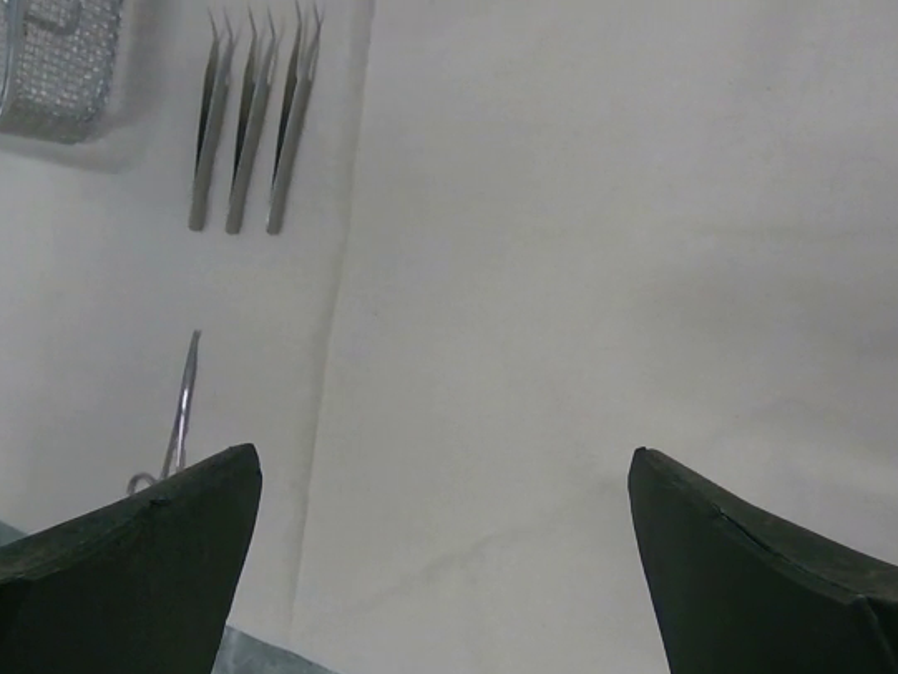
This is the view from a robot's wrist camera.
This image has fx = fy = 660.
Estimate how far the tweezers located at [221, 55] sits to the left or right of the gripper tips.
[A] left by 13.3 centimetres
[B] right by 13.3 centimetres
[A] left by 13.3 centimetres

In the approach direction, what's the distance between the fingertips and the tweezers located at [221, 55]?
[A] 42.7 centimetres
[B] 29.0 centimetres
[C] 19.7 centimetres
[B] 29.0 centimetres

